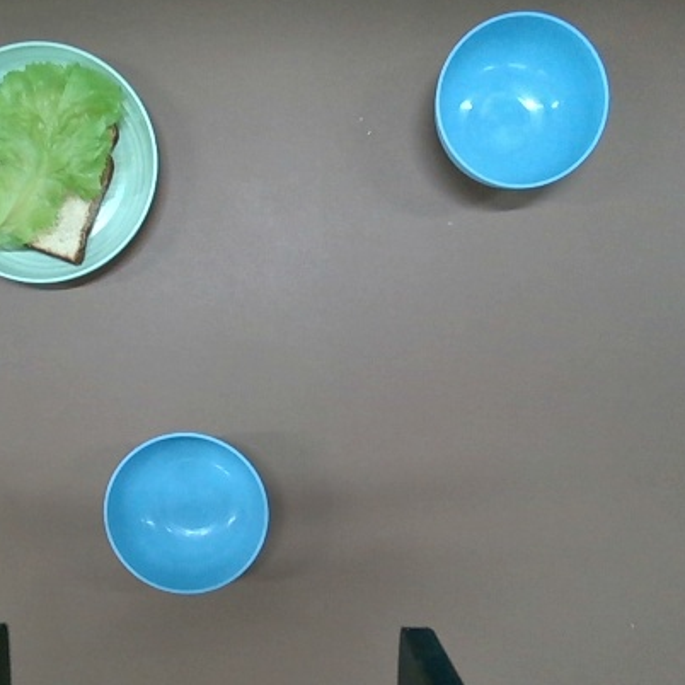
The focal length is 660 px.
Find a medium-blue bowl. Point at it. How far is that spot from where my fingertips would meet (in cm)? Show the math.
Where the fingertips would meet: at (207, 642), depth: about 16.4 cm
Medium-blue bowl: at (522, 86), depth: about 54.7 cm
Forward = object depth - fingertip depth = 54.7 - 16.4 = 38.3 cm
Right of the fingertips: about 23.9 cm
Down from the fingertips: about -31.8 cm
Distance = sqrt(forward^2 + right^2 + down^2) = sqrt(38.3^2 + 23.9^2 + (-31.8)^2) = 55.2 cm
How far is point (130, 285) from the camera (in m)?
0.58
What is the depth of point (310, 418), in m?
0.58
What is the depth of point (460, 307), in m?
0.57
